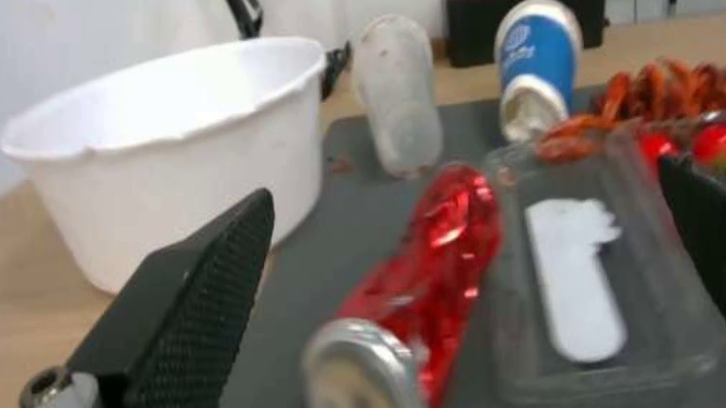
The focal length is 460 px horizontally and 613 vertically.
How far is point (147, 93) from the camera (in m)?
0.439
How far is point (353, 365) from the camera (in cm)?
19.2
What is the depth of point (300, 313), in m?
0.301
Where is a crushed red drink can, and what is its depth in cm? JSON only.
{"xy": [377, 364], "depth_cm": 18.6}
